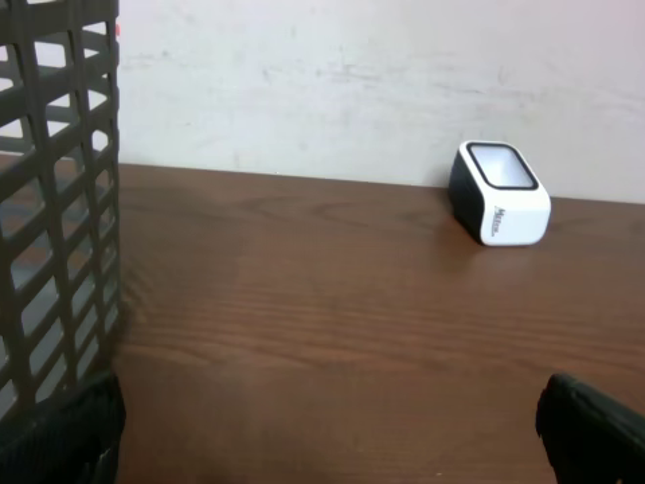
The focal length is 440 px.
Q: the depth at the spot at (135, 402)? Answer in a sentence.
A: As far as I can tell, the spot at (135, 402) is 11.0 inches from the camera.
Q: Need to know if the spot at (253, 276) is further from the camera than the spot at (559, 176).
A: no
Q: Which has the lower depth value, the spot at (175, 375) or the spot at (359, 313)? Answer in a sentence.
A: In this photo, of the spot at (175, 375) and the spot at (359, 313), the one closer to the camera is the spot at (175, 375).
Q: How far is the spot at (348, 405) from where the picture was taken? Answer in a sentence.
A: Looking through the camera, the spot at (348, 405) is about 11.6 inches away.
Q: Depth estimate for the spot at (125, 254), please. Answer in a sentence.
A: The camera is separated from the spot at (125, 254) by 16.2 inches.
